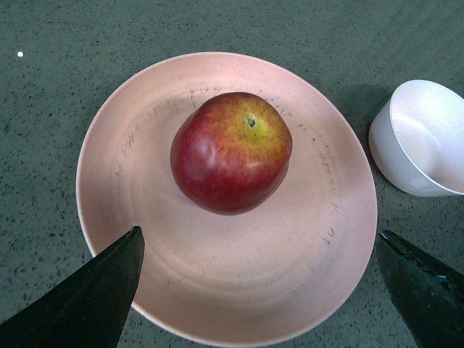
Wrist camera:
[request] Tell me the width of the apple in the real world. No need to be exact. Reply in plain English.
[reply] The apple measures 8 cm across.
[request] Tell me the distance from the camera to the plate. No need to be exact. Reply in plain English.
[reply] From where the picture was taken, the plate is about 20 cm away.
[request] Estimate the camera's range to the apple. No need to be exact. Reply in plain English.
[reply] The image puts the apple at a depth of 17 cm.
